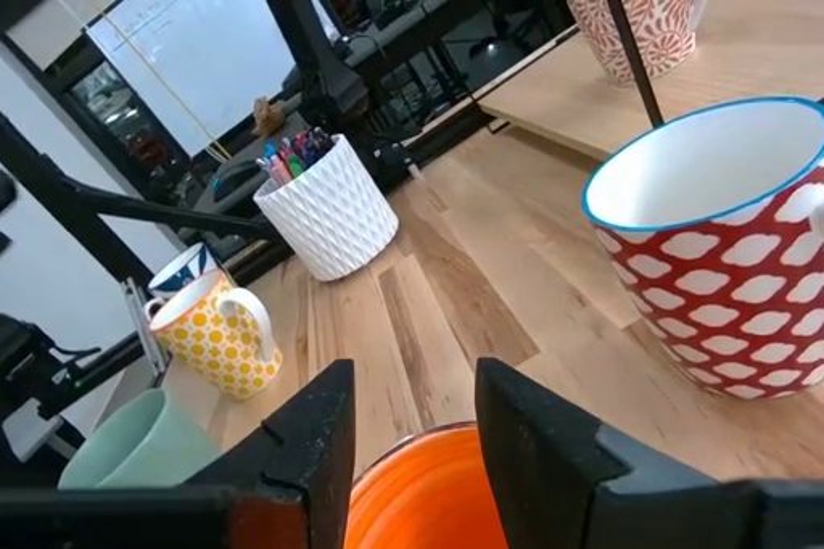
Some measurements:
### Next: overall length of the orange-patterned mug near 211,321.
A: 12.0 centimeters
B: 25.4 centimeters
A

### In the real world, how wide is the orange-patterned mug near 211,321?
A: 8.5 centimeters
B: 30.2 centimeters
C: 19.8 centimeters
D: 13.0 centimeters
A

